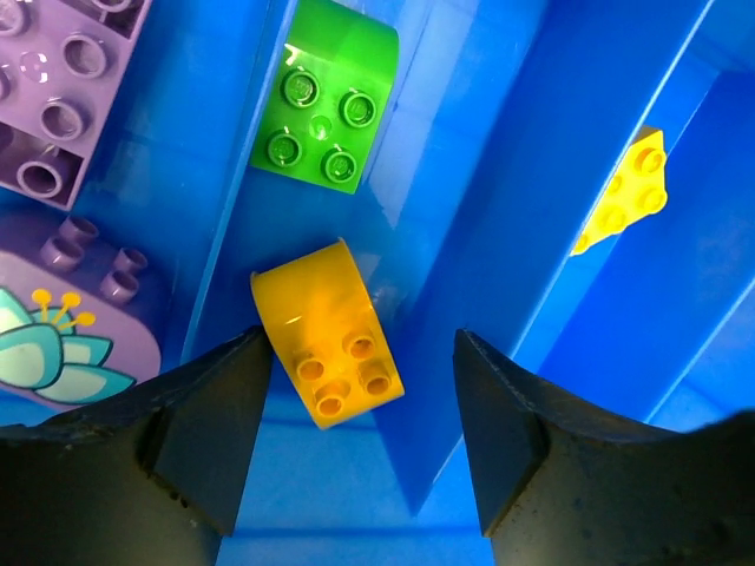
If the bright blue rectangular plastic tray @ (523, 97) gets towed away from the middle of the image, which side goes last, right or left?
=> Left.
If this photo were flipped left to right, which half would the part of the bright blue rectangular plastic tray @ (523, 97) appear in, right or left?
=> Left.
